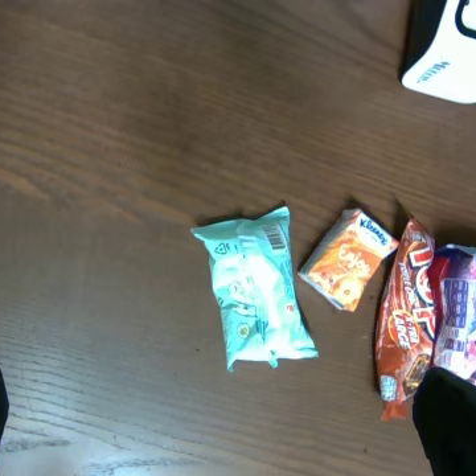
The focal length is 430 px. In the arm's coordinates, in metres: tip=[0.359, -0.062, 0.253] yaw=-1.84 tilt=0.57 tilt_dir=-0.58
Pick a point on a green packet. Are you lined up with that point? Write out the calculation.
Green packet: pixel (247, 243)
Spot straight below the gripper: (143, 305)
Offset right in the picture ≈ 0.078 m
Offset up in the picture ≈ 0.051 m
Picture right, in the arm's axes = (cos(yaw), sin(yaw)) = (cos(-1.84), sin(-1.84)) = (-0.266, -0.964)
Picture up, in the arm's axes = (-sin(yaw), cos(yaw)) = (0.964, -0.266)
Move = offset right × picture right + offset up × picture up = 0.078 × (-0.266, -0.964) + 0.051 × (0.964, -0.266) = (0.028, -0.089) m
Goal = tip + move = (0.359, -0.062) + (0.028, -0.089) = (0.387, -0.151) m
Distance to move = √(0.028² + (-0.089)²) = 0.093 m
Lined up (within 0.02 m)? 0.093 ≥ 0.02, so no
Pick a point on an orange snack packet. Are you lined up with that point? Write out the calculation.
Orange snack packet: pixel (356, 245)
Spot straight below the gripper: (143, 305)
Offset right in the picture ≈ 0.168 m
Offset up in the picture ≈ 0.052 m
Picture right, in the arm's axes = (cos(yaw), sin(yaw)) = (cos(-1.84), sin(-1.84)) = (-0.266, -0.964)
Picture up, in the arm's axes = (-sin(yaw), cos(yaw)) = (0.964, -0.266)
Move = offset right × picture right + offset up × picture up = 0.168 × (-0.266, -0.964) + 0.052 × (0.964, -0.266) = (0.005, -0.176) m
Goal = tip + move = (0.359, -0.062) + (0.005, -0.176) = (0.364, -0.238) m
Distance to move = √(0.005² + (-0.176)²) = 0.176 m
Lined up (within 0.02 m)? 0.176 ≥ 0.02, so no
